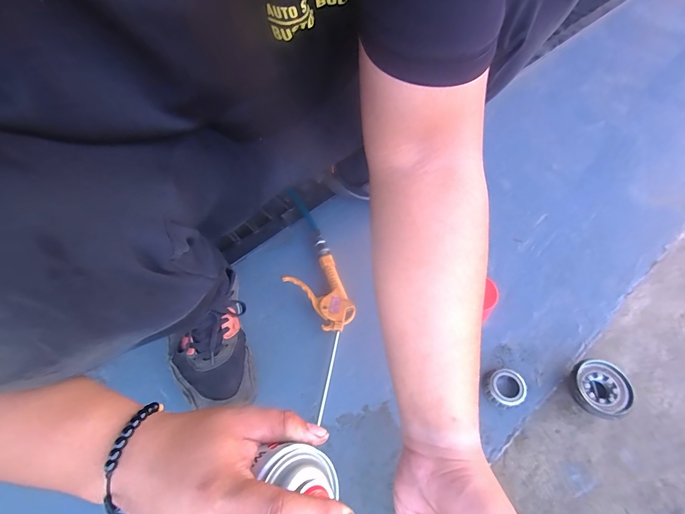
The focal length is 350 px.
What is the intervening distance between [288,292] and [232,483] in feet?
1.356

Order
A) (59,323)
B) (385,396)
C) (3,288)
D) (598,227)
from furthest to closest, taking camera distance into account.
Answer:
(598,227), (385,396), (59,323), (3,288)

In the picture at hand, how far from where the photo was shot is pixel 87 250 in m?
0.173

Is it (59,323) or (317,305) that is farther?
(317,305)

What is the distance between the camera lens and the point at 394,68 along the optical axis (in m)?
0.229

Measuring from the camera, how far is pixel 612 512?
1.372ft

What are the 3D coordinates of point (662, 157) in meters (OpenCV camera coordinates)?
(0.661, -0.205, 0.733)

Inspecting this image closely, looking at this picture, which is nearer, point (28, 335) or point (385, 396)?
point (28, 335)

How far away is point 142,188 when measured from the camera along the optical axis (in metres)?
0.199

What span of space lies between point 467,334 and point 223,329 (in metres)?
0.346

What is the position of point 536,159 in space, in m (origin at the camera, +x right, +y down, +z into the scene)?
(0.429, -0.215, 0.782)

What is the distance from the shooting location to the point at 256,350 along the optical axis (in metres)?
0.561

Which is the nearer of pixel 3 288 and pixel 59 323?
pixel 3 288

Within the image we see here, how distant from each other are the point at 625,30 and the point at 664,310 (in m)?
0.892

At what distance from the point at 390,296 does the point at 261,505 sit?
169mm

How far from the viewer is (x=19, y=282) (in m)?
0.150

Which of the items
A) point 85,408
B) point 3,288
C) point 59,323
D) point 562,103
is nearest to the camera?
point 3,288

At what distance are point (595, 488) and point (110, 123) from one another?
1.991 feet

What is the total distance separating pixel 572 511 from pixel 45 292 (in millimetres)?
563

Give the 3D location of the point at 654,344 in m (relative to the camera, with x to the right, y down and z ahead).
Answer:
(0.459, 0.129, 0.521)

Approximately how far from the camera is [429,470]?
0.283 m

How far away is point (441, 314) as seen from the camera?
0.278 m

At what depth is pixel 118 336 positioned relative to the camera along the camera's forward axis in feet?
0.710
